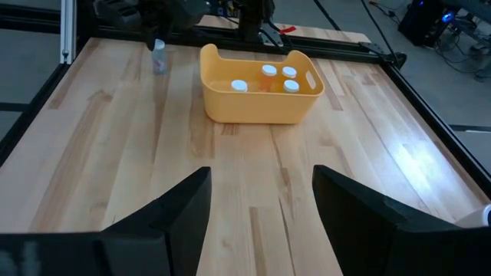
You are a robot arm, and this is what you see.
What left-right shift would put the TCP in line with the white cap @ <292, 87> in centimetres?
Centering the tool tip on the white cap @ <292, 87> calls for a sideways translation of 7.0 centimeters right.
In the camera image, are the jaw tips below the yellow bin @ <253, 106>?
Yes.
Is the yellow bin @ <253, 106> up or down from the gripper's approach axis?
For pointing at the yellow bin @ <253, 106>, the required vertical shift in the gripper's frame is down.
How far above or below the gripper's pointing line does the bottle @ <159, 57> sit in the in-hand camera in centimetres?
In gripper coordinates, the vertical delta from the gripper's pointing axis to the bottle @ <159, 57> is 3.0 centimeters up.
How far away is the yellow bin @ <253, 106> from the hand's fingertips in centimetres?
The distance from the fingertips to the yellow bin is 29.1 centimeters.
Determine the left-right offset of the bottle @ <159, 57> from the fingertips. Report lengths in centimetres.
Measured sideways from the fingers, the position of the bottle @ <159, 57> is 17.3 centimeters left.
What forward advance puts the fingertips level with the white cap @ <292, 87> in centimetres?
The along-axis distance from the fingertips to the white cap @ <292, 87> works out to 32.8 centimeters.
